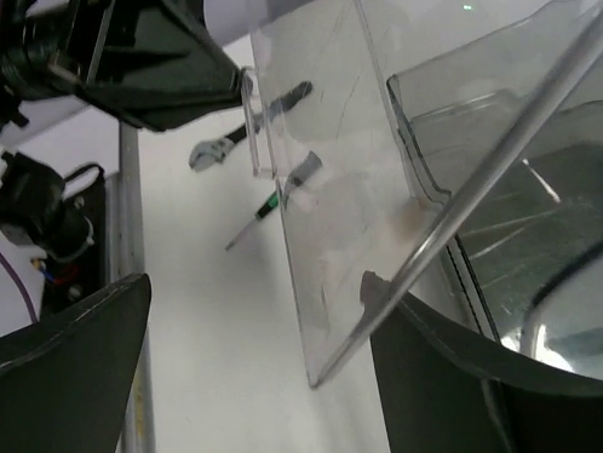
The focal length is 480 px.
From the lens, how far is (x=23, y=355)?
0.080m

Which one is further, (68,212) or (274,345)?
(68,212)

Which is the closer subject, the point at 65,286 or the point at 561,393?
the point at 561,393

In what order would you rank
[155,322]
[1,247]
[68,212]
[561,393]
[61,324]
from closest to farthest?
1. [561,393]
2. [61,324]
3. [155,322]
4. [68,212]
5. [1,247]

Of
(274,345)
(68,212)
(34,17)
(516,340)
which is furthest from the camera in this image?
(68,212)

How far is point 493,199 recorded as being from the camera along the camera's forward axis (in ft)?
1.477

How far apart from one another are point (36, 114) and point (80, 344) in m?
0.835

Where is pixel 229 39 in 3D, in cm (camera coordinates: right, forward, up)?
(-11.8, 77.1, 30.5)

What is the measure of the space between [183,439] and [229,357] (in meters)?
0.083

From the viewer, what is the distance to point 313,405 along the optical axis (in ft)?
1.327

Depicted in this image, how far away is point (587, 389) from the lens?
0.204 feet

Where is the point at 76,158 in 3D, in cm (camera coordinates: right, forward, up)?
(-35.4, 72.9, 10.8)

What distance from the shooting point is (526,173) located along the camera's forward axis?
17.83 inches

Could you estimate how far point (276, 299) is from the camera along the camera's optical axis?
0.473 m

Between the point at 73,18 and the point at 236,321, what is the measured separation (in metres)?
0.314

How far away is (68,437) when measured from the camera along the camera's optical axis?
9.0 cm

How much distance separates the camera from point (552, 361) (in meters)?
0.362

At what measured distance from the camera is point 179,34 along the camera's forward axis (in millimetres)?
241

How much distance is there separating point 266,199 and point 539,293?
11.55 inches

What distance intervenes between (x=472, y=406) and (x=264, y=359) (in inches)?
15.31

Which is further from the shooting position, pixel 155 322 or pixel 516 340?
pixel 155 322

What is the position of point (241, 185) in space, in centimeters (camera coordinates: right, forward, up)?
(-7.3, 57.5, 4.9)

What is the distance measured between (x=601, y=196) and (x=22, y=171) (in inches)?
22.15
